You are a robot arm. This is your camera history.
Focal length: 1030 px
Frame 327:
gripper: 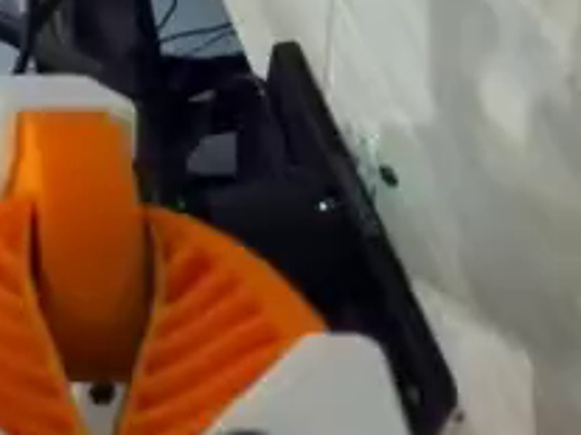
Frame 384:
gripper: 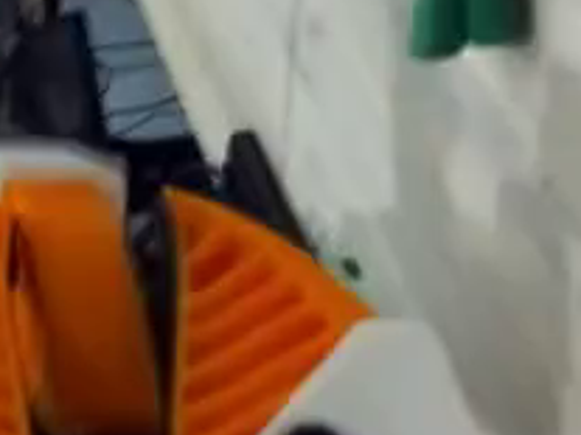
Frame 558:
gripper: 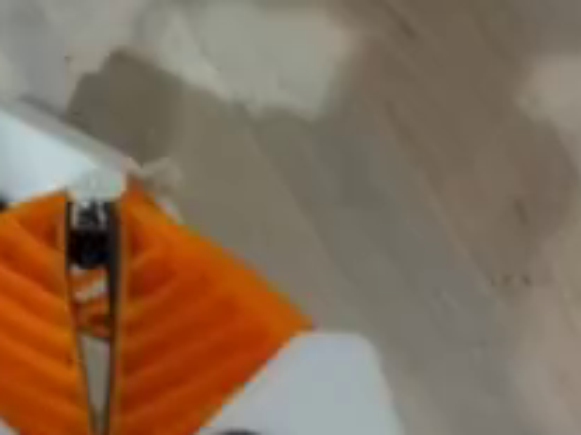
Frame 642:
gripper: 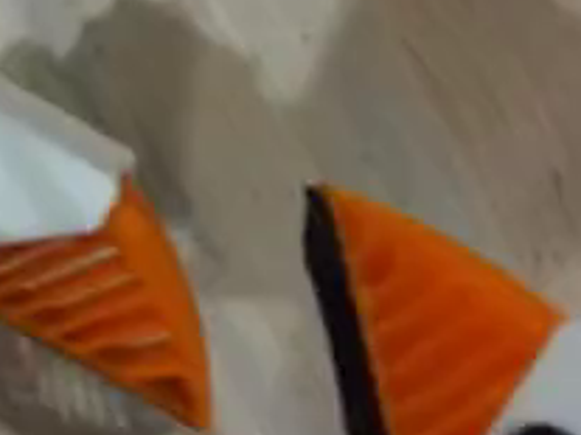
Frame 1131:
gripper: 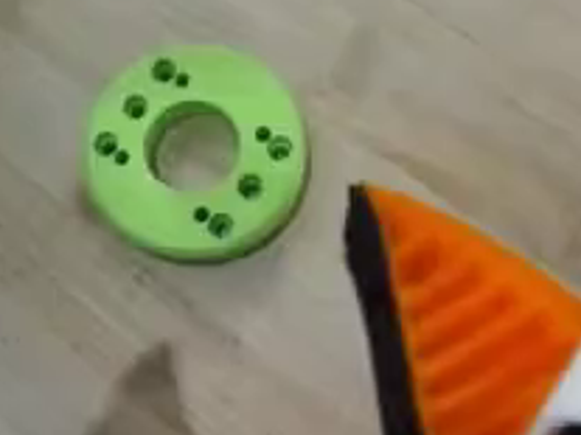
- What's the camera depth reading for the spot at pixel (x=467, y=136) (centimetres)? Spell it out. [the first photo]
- thirty-seven centimetres
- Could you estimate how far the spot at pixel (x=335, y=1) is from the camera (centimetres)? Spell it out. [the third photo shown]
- thirty-nine centimetres
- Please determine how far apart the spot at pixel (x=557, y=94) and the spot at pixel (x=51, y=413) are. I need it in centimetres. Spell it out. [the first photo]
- twenty-one centimetres
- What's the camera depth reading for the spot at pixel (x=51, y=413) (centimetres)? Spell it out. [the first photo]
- fifteen centimetres
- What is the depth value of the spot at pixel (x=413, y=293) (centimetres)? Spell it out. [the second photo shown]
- forty centimetres
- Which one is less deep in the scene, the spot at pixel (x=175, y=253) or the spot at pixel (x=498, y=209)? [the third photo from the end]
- the spot at pixel (x=175, y=253)
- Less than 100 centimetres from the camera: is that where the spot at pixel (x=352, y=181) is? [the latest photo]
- yes
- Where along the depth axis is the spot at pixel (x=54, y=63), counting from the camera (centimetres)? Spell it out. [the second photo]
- eighty-seven centimetres
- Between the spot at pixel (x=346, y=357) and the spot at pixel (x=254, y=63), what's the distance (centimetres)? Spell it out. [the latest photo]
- twelve centimetres
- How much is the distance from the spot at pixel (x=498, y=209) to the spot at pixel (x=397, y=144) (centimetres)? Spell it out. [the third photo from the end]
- four centimetres
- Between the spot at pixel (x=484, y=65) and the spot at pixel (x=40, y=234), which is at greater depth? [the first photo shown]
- the spot at pixel (x=484, y=65)
